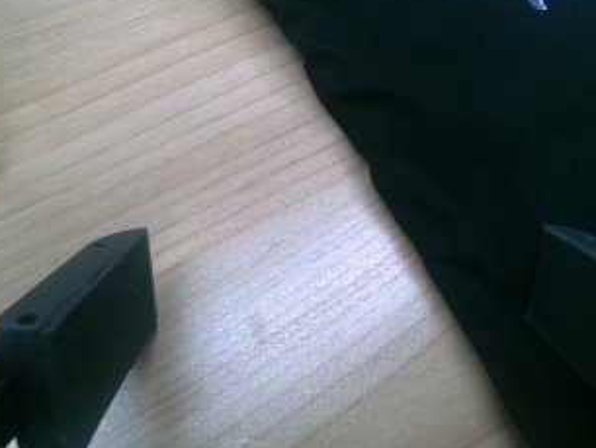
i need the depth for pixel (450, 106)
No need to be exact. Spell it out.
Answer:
Four inches
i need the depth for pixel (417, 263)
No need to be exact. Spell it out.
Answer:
Four inches
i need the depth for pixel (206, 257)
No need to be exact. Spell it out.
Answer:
Four inches
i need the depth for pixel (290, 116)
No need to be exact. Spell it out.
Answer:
Five inches
